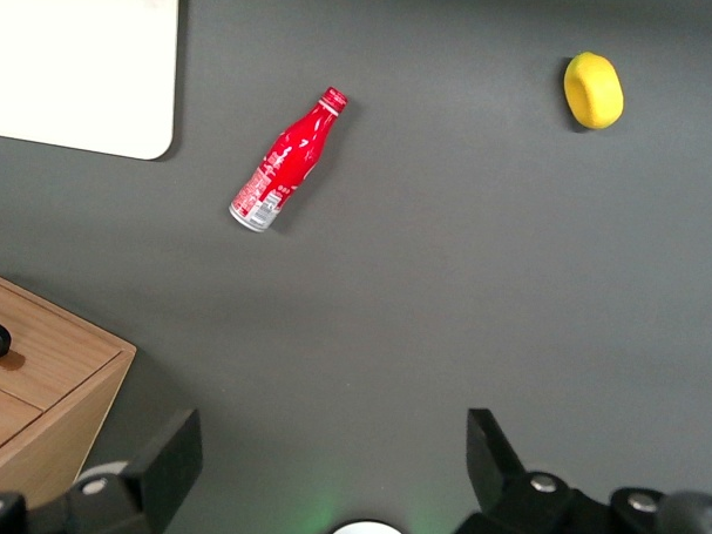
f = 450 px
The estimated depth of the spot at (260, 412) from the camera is 25.6in.
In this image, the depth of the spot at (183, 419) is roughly 5.1in.
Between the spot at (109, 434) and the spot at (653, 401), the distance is 31.0in.
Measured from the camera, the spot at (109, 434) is 26.2in away.
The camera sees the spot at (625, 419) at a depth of 25.2in.
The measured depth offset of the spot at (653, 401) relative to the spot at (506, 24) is 4.7in.
